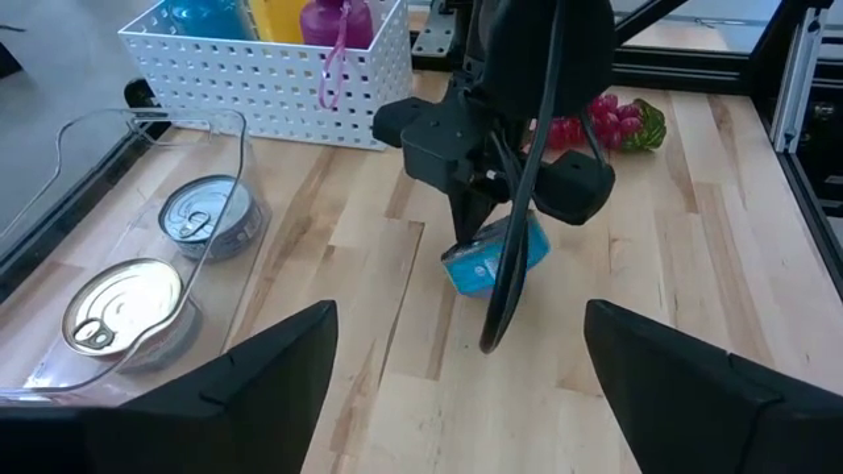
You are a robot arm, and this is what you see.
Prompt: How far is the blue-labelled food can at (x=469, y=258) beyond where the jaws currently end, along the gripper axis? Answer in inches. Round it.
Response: 9 in or so.

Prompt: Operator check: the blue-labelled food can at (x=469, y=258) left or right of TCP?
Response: Right, judging by the image.

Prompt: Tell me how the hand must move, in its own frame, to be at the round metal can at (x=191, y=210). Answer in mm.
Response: Go 233 mm left, 54 mm down and 290 mm forward.

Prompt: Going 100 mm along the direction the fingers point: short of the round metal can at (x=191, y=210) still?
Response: yes

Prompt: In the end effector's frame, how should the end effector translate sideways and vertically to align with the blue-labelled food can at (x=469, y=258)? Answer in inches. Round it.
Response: Shift 1 in right and 3 in down.

